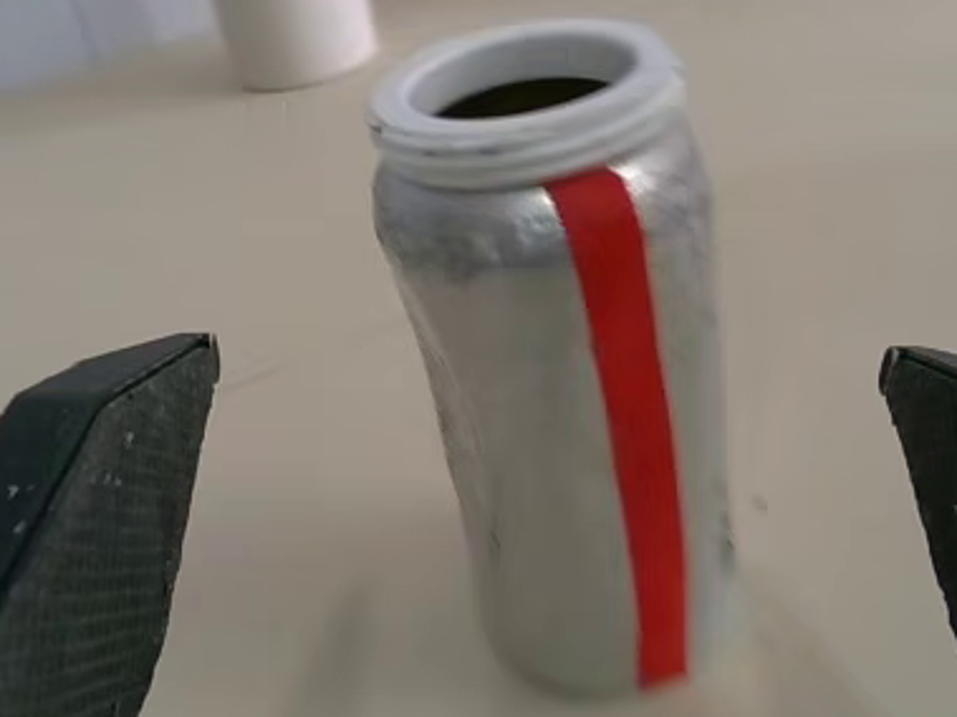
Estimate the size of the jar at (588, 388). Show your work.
Actual span ≈ 11.8 cm
Endpoints: (496, 28), (665, 686)
Span in the image = √((665 - 496)² + (686 - 28)²) = 679 px
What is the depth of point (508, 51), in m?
0.162
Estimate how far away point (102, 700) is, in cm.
7.2
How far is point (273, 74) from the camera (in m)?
0.515
